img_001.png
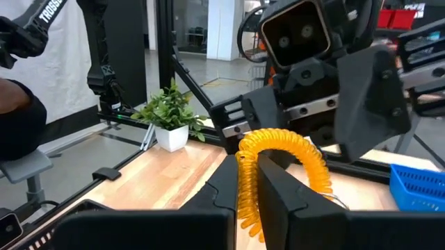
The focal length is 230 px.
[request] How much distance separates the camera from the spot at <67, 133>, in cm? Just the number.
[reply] 228
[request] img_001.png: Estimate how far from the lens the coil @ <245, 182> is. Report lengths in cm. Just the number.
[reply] 10
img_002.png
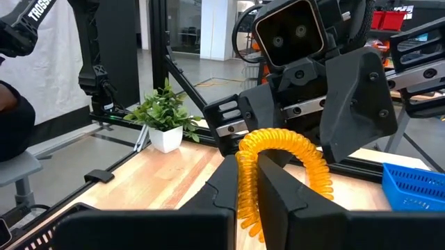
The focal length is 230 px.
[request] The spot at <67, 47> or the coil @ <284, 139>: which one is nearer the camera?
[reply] coil @ <284, 139>
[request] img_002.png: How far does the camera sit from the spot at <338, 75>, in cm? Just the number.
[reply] 14
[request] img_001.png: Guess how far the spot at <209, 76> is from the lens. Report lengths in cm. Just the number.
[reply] 426
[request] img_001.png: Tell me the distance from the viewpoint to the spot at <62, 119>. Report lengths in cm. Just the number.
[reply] 222
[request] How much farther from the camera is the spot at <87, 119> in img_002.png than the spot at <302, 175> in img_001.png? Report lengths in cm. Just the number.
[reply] 199
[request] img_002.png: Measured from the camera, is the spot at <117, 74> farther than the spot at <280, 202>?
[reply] Yes
